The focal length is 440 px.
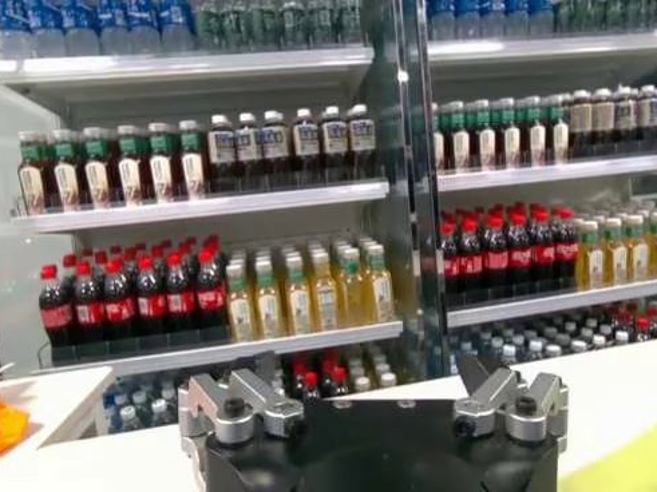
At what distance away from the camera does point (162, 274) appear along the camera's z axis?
3.567ft

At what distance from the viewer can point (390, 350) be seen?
1309 millimetres

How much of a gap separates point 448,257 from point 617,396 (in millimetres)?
654

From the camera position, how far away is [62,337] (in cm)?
105.1

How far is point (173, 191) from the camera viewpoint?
1.087 m

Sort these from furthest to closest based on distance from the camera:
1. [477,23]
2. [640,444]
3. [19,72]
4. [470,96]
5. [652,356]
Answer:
[470,96] > [477,23] > [19,72] > [652,356] > [640,444]

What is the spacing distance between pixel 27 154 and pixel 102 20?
0.364 meters

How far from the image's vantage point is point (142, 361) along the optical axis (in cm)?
105.0

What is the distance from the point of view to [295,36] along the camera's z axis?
1132mm

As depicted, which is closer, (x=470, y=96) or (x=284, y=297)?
(x=284, y=297)

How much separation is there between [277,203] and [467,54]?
63.7 centimetres

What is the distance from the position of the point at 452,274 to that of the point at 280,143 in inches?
22.26

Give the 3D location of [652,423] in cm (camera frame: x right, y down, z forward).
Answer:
(35.9, 19.6, 47.3)

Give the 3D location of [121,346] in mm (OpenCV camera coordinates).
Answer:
(-501, 244, 1071)

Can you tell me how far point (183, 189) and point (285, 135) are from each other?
0.930 feet

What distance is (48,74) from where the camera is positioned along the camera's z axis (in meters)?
1.052

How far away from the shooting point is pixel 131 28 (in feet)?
3.543

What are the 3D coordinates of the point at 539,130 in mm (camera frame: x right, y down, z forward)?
(579, -316, 1194)

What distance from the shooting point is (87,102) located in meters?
1.315

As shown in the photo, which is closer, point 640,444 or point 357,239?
point 640,444

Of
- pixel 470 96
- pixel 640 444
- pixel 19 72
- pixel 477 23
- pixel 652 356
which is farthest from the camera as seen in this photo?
pixel 470 96

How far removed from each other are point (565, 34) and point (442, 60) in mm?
369

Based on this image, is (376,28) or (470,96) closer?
(376,28)
